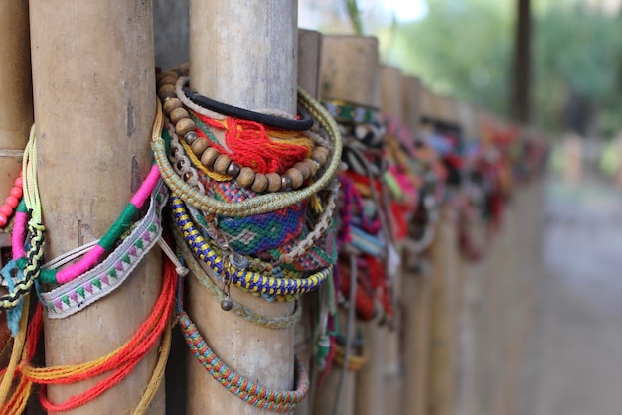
The woven bracelet at (110, 265) has a width of 1.3 centimeters.
The width of the braided cord at (260, 200) is 8.4 centimeters.
From one end to the other, the teal woven bracelet at (239, 381) is roughly 7.5 centimeters.
